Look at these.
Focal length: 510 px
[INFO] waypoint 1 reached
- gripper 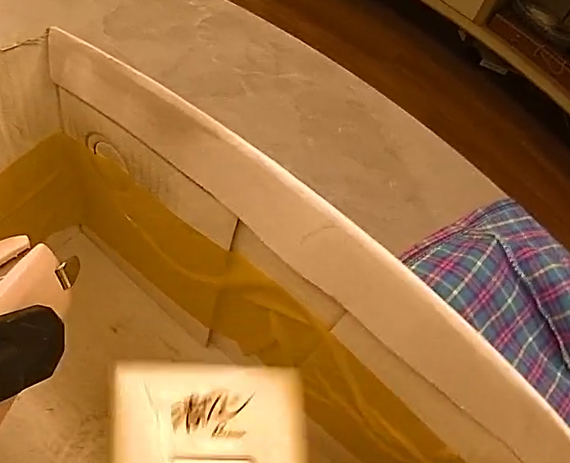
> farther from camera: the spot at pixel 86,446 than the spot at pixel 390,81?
No
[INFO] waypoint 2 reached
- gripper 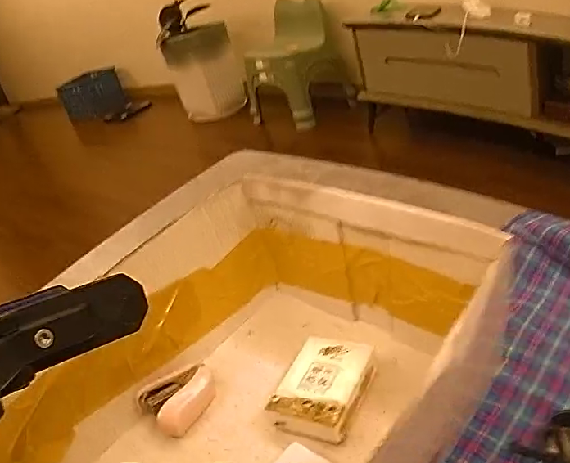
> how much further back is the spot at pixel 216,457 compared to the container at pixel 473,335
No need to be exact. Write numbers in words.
Eighty-eight millimetres
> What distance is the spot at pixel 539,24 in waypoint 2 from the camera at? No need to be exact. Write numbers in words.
One thousand two hundred sixty-four millimetres
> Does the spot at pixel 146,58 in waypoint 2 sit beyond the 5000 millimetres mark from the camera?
No
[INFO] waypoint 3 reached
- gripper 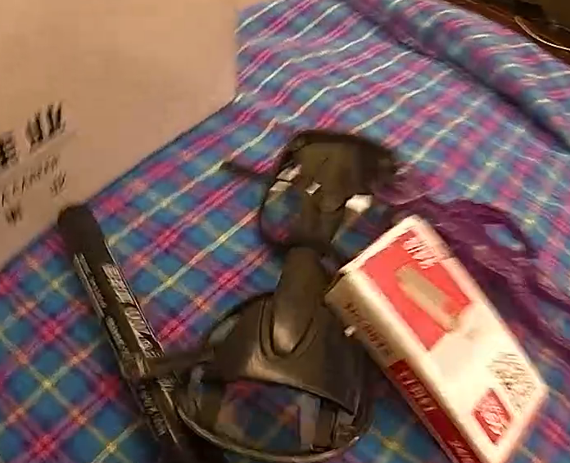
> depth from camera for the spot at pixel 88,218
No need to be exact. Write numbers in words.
One hundred seventy millimetres
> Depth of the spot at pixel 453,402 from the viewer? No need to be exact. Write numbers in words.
One hundred twenty-one millimetres
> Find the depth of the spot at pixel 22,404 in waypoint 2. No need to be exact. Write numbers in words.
Two hundred eighty-four millimetres
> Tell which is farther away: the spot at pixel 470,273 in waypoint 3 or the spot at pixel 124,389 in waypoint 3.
The spot at pixel 470,273 in waypoint 3
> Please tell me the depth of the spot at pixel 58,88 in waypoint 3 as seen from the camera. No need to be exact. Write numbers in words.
One hundred forty-seven millimetres
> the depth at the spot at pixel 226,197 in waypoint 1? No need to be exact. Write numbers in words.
One hundred thirty-nine millimetres
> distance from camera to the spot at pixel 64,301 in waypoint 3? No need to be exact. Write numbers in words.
One hundred fifty-five millimetres
